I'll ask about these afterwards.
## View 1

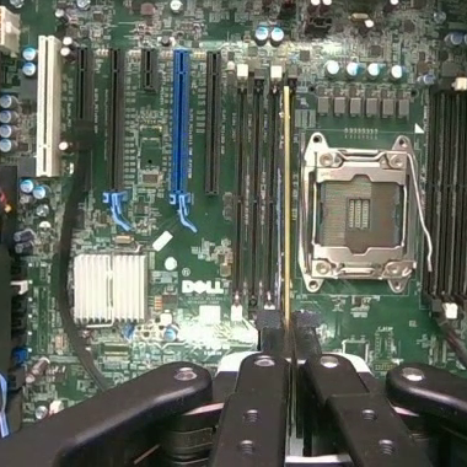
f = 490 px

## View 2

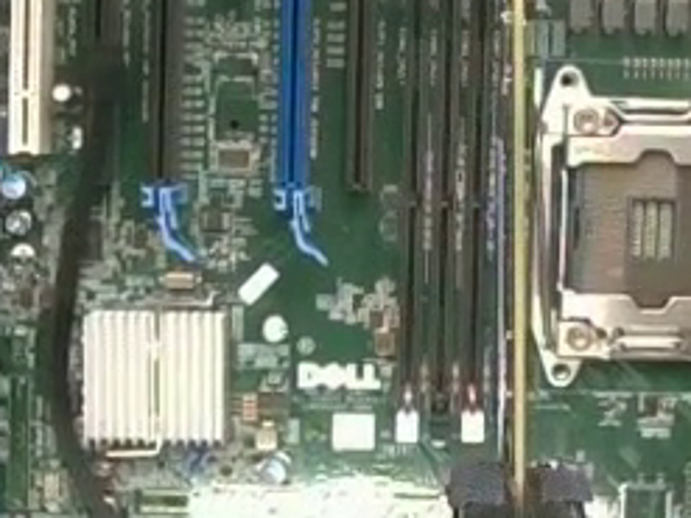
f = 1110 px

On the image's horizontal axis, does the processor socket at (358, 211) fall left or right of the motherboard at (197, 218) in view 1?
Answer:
Right.
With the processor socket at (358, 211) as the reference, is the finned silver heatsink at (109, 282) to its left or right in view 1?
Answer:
Left.
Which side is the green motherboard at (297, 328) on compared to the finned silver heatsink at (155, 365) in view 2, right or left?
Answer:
Right.
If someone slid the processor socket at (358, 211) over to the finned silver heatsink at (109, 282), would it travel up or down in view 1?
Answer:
Down.
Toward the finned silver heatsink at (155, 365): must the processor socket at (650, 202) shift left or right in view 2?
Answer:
Left.
